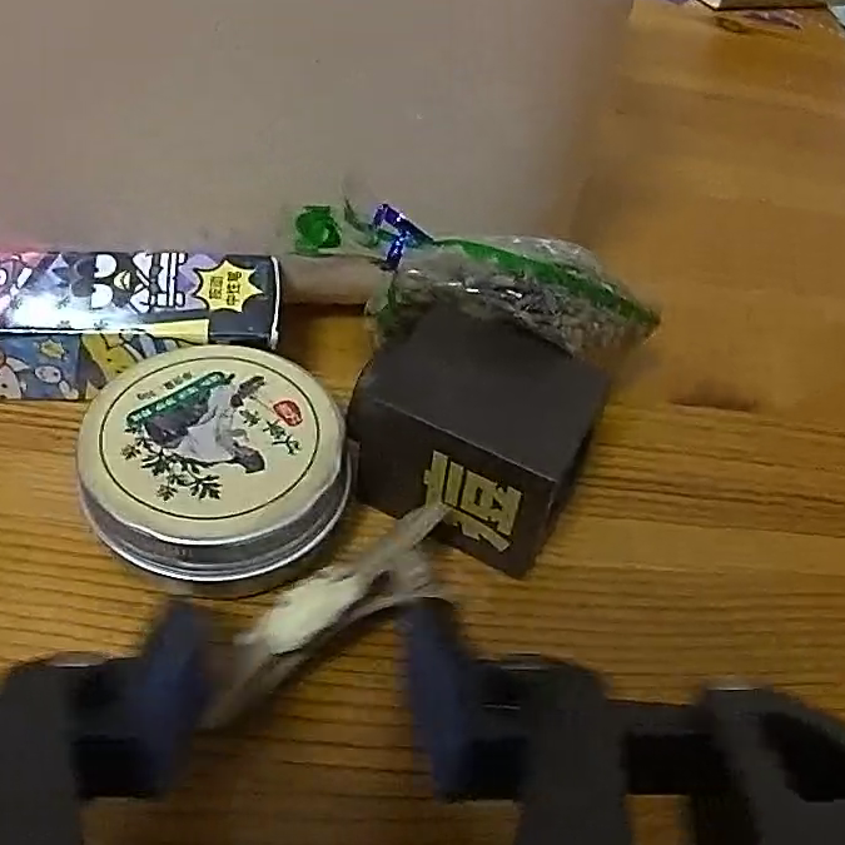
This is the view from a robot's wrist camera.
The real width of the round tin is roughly five centimetres.
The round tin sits eighteen centimetres from the camera.
